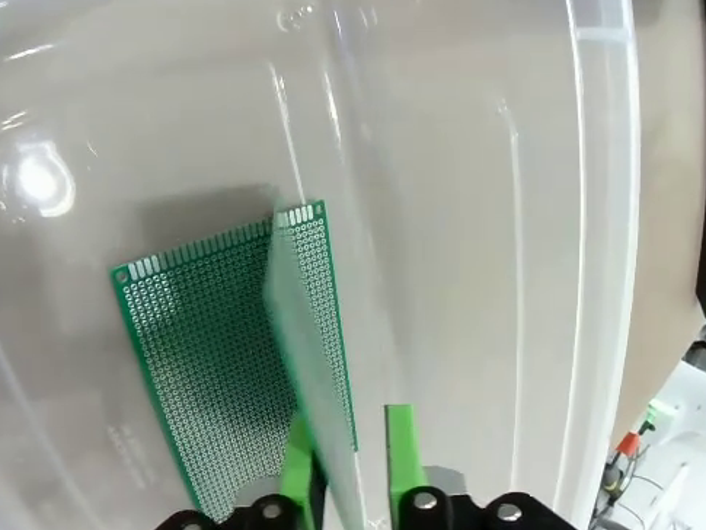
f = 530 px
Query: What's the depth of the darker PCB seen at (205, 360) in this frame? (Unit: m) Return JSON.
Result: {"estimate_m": 0.178}
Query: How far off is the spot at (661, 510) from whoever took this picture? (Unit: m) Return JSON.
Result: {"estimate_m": 1.113}
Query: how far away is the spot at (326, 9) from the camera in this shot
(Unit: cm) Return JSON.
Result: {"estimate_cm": 17.5}
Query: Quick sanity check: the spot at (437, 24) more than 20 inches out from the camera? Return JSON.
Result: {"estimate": false}
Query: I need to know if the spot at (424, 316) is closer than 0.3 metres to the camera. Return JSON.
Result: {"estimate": true}
